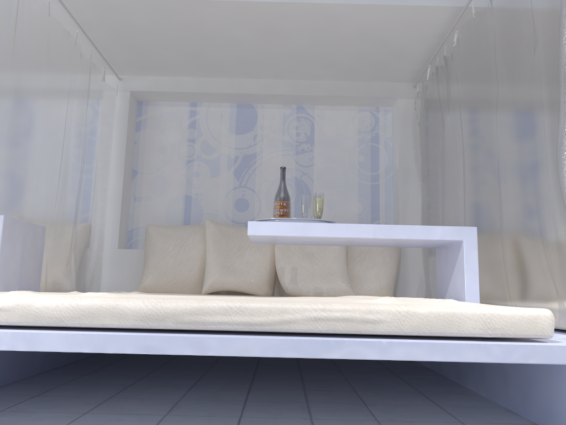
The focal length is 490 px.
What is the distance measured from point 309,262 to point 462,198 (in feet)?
3.49

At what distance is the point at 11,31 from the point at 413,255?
8.97 ft

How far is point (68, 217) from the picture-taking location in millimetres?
2823

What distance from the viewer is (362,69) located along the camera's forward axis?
348 centimetres

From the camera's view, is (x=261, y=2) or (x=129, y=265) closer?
(x=261, y=2)

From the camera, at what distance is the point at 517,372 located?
1.85 m

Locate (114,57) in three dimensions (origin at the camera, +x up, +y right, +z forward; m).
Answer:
(1.07, -1.17, 3.40)

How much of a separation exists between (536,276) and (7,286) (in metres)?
2.22

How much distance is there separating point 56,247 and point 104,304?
1487mm

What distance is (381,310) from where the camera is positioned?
1.46 m

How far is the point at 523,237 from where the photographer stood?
196cm

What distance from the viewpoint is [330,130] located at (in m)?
3.83

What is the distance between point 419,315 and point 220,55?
246 cm

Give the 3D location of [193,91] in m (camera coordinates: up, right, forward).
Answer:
(0.90, -0.67, 3.66)

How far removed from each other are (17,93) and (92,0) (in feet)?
2.59

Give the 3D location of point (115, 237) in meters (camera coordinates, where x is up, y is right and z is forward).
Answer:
(-0.18, -1.19, 3.49)

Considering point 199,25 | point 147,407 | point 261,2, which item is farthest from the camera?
point 199,25

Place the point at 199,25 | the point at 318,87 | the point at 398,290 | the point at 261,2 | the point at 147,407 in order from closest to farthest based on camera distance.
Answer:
the point at 147,407, the point at 261,2, the point at 199,25, the point at 398,290, the point at 318,87

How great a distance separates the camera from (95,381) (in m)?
2.28

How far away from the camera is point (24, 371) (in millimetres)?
2291

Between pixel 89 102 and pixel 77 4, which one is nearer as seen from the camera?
pixel 77 4

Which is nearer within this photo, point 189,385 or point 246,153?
point 189,385

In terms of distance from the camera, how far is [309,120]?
12.6ft
